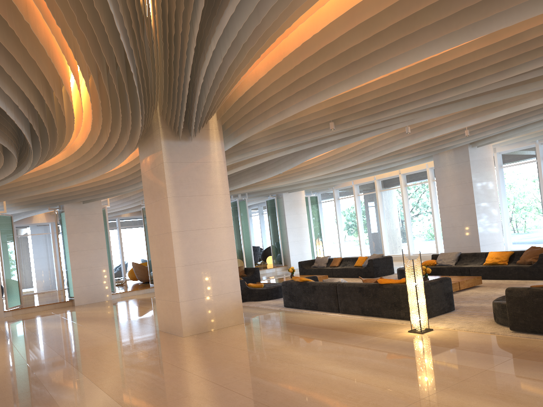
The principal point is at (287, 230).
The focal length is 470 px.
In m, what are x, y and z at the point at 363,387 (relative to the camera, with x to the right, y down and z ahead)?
(0.75, 1.56, 4.67)

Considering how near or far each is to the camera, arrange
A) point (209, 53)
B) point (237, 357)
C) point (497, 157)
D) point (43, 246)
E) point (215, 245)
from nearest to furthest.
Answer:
point (209, 53)
point (237, 357)
point (215, 245)
point (497, 157)
point (43, 246)

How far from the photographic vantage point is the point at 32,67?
5.64 meters

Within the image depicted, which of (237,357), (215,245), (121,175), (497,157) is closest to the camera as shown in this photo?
(237,357)

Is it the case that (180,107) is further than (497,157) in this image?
No

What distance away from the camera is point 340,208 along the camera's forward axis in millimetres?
22384

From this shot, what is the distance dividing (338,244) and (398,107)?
580 inches

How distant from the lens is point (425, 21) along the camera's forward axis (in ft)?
16.7

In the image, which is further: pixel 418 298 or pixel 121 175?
pixel 121 175

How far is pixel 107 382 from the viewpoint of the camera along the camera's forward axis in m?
5.95

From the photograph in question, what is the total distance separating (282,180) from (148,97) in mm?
10558

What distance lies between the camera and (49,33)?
5.49m

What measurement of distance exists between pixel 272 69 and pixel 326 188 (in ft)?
51.7

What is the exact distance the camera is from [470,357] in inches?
205

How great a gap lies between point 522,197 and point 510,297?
34.5 feet

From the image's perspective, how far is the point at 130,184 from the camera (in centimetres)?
1387

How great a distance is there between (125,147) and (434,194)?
12168 millimetres

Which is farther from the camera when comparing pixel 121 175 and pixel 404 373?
pixel 121 175

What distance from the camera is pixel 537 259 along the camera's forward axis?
10365 mm

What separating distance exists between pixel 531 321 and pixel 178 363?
461 cm

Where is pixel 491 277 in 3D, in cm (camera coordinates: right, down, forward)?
(470, 108, 1087)

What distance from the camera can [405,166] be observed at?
16695mm

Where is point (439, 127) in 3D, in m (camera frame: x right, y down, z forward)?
(3.49, -2.37, 10.81)
